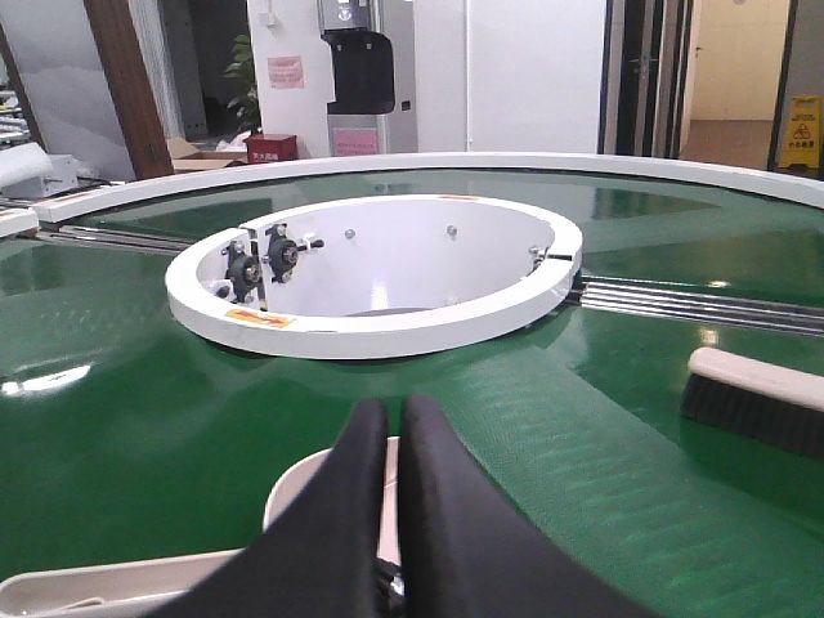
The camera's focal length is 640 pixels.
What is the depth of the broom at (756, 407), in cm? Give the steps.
Real size ~ 6.1 cm
Edge pixels: (749, 436), (768, 363)
Size in pixels = sqrt((768 - 749)**2 + (436 - 363)**2) = 75 px
Distance from the camera = focal length * real size / size in pixels = 640 * 6.1 / 75 = 52.1 cm
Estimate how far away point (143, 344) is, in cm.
73.3
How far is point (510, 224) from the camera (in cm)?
109.8
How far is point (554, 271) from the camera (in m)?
0.79
